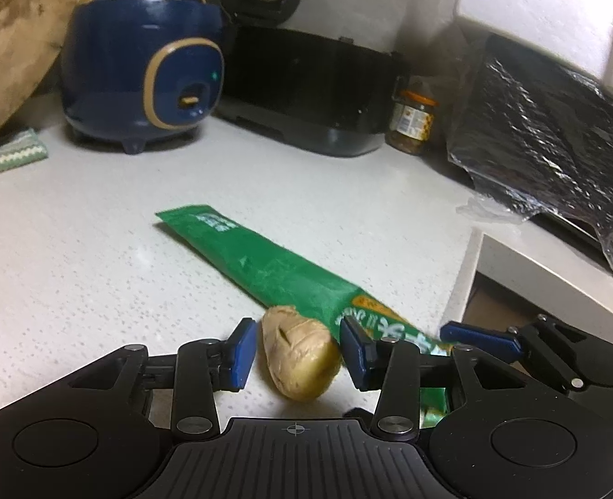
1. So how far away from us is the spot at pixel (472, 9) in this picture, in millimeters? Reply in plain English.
Seen from the camera, the spot at pixel (472, 9) lies at a depth of 384 mm.
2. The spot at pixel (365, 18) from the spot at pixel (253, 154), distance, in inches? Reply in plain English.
The distance separating the spot at pixel (365, 18) and the spot at pixel (253, 154) is roughly 18.9 in.
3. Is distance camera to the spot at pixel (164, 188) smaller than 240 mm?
No.
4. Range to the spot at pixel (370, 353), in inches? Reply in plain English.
Along the camera's viewing axis, the spot at pixel (370, 353) is 4.4 in out.
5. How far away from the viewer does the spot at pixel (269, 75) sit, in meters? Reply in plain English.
Looking through the camera, the spot at pixel (269, 75) is about 0.448 m away.
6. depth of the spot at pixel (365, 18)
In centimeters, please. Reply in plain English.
The spot at pixel (365, 18) sits 63.0 cm from the camera.
